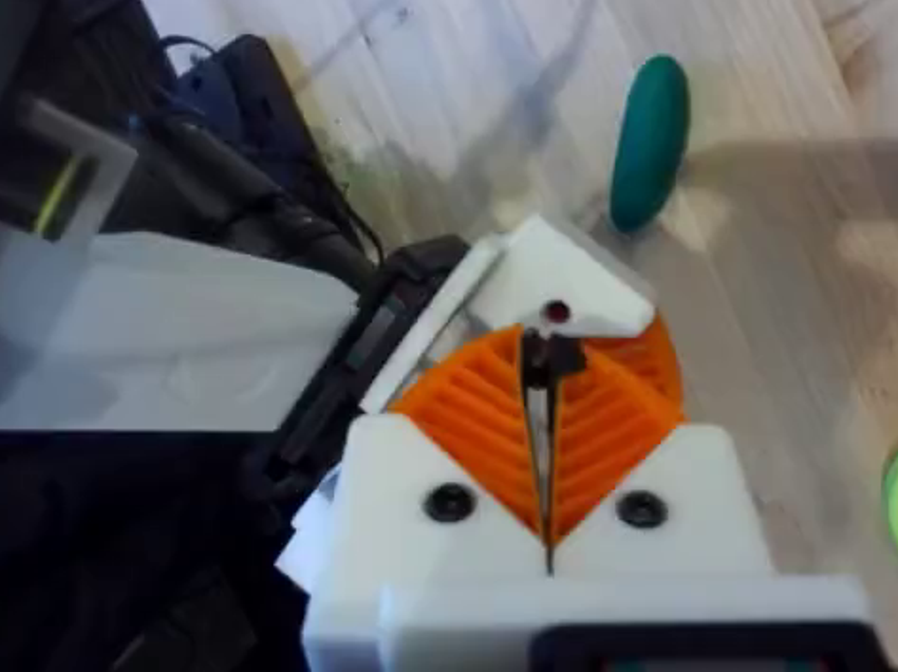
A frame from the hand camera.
Input: Estimate the camera's range to the thin dark screw. Report lengths in centimetres.
Output: 18.5
Input: Estimate the camera's range to the teal vegetable. Report lengths in centimetres.
Output: 35.1
Input: How wide is the teal vegetable from the gripper's point of view? Report lengths in centimetres.
Output: 3.5
Input: How long is it, the teal vegetable? Report lengths in centimetres.
Output: 9.0
